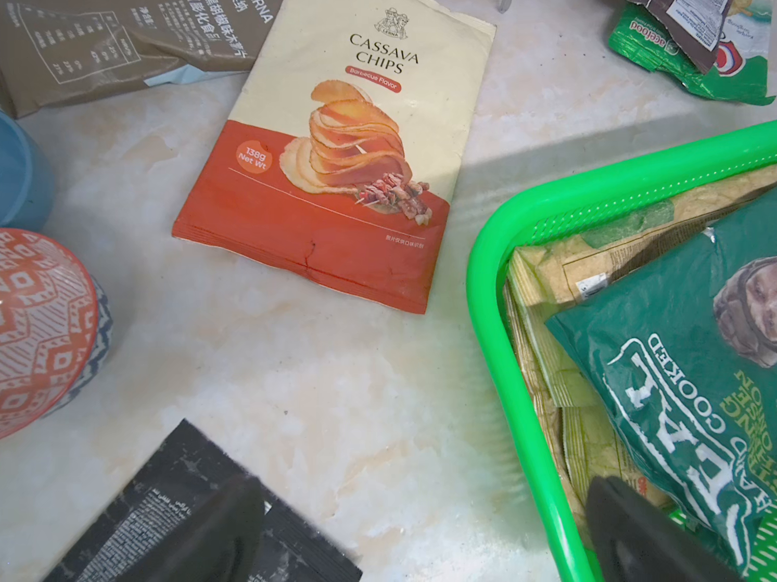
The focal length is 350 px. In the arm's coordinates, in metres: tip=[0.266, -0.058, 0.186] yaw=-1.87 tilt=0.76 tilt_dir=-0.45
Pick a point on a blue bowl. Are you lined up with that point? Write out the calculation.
Blue bowl: at (1, 193)
Where the gripper would land, going straight down: (381, 428)
Offset right in the picture: about -0.279 m
Offset up in the picture: about 0.155 m
Picture right, in the arm's axes = (cos(yaw), sin(yaw)) = (cos(-1.87), sin(-1.87)) = (-0.295, -0.956)
Picture up, in the arm's axes = (-sin(yaw), cos(yaw)) = (0.956, -0.295)
Move = offset right * picture right + offset up * picture up = -0.279 * (-0.295, -0.956) + 0.155 * (0.956, -0.295) = (0.230, 0.221) m
Goal = tip + move = (0.266, -0.058) + (0.230, 0.221) = (0.496, 0.163) m
Length of the move = sqrt(0.230^2 + 0.221^2) = 0.319 m
Lined up (within 0.02 m)? 0.319 >= 0.02, so no
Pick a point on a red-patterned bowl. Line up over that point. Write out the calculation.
Red-patterned bowl: at (36, 297)
Where the gripper would land, going straight down: (381, 428)
Offset right in the picture: about -0.201 m
Offset up in the picture: about 0.072 m
Picture right, in the arm's axes = (cos(yaw), sin(yaw)) = (cos(-1.87), sin(-1.87)) = (-0.295, -0.956)
Picture up, in the arm's axes = (-sin(yaw), cos(yaw)) = (0.956, -0.295)
Move = offset right * picture right + offset up * picture up = -0.201 * (-0.295, -0.956) + 0.072 * (0.956, -0.295) = (0.128, 0.171) m
Goal = tip + move = (0.266, -0.058) + (0.128, 0.171) = (0.394, 0.113) m
Length of the move = sqrt(0.128^2 + 0.171^2) = 0.214 m
Already lined up (within 0.02 m)? 0.214 >= 0.02, so no
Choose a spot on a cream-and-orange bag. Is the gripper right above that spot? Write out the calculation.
Cream-and-orange bag: at (324, 188)
Where the gripper would land, going straight down: (381, 428)
Offset right in the picture: about -0.050 m
Offset up in the picture: about 0.170 m
Picture right, in the arm's axes = (cos(yaw), sin(yaw)) = (cos(-1.87), sin(-1.87)) = (-0.295, -0.956)
Picture up, in the arm's axes = (-sin(yaw), cos(yaw)) = (0.956, -0.295)
Move = offset right * picture right + offset up * picture up = -0.050 * (-0.295, -0.956) + 0.170 * (0.956, -0.295) = (0.177, -0.002) m
Goal = tip + move = (0.266, -0.058) + (0.177, -0.002) = (0.443, -0.060) m
Length of the move = sqrt(0.177^2 + (-0.002)^2) = 0.177 m
Lined up (within 0.02 m)? 0.177 >= 0.02, so no
